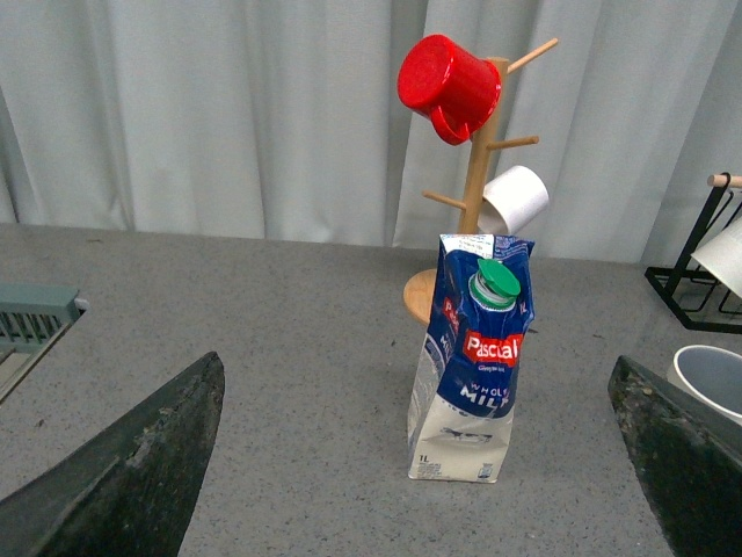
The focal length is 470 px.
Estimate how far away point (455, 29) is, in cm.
54.6
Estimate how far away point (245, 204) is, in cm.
69.0
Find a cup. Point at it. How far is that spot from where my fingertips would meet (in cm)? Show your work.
Where the fingertips would meet: at (417, 370), depth ≈ 10.2 cm
Cup: at (449, 86), depth ≈ 39.3 cm
Ahead = object depth - fingertip depth = 39.3 - 10.2 = 29.1 cm
Right of the fingertips ≈ 5.7 cm
Down from the fingertips ≈ -18.8 cm
Straight-line distance = √(ahead² + right² + down²) = √(29.1² + 5.7² + (-18.8)²) = 35.1 cm
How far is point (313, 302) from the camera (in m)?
0.587
